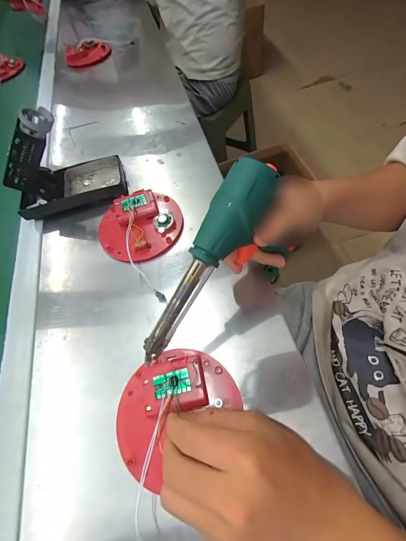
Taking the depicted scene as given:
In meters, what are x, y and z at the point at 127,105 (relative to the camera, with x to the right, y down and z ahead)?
(-0.272, -0.595, 0.916)

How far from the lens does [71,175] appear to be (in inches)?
17.25

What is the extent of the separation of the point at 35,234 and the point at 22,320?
0.15 m

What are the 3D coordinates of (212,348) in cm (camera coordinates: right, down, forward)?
(1.4, 12.0, 39.3)

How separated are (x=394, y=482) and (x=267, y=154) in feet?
3.26

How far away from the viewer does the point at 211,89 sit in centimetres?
90.8

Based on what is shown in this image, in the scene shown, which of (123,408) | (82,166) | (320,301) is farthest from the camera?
(82,166)

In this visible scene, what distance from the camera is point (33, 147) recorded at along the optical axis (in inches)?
13.60

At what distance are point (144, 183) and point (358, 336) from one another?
0.39 meters

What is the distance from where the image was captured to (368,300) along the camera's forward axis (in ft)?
1.17

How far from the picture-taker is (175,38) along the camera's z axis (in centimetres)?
87.4

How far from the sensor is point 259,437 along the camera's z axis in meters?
0.18

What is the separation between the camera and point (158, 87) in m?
0.87

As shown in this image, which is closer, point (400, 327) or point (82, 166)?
point (400, 327)

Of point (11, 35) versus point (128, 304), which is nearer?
point (128, 304)

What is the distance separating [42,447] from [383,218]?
0.50 metres

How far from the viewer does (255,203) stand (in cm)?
19.2

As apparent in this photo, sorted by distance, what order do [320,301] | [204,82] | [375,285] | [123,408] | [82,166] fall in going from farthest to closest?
[204,82] > [82,166] > [320,301] > [375,285] > [123,408]

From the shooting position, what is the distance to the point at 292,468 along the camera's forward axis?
17.1 cm

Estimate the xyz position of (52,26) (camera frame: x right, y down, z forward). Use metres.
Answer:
(-0.691, -1.119, 1.169)

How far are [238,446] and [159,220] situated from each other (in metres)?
0.28

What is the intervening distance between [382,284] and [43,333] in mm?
455

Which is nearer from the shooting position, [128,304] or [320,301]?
[128,304]
